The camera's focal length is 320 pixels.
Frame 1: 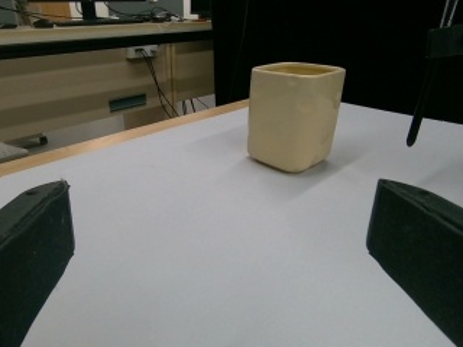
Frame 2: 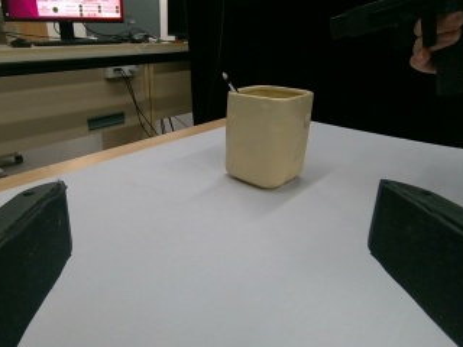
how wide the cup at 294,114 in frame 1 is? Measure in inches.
approx. 3.8 in

